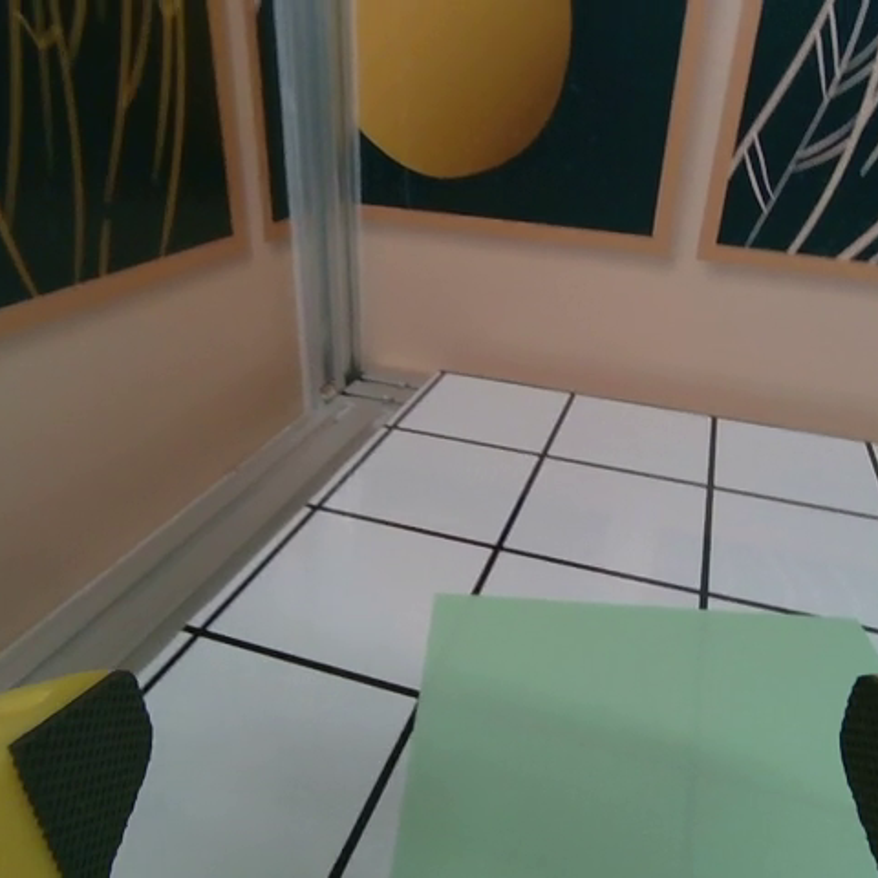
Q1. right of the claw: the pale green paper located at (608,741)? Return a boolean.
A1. true

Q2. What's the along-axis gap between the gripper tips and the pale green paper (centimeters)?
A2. 11.7

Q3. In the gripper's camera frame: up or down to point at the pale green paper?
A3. down

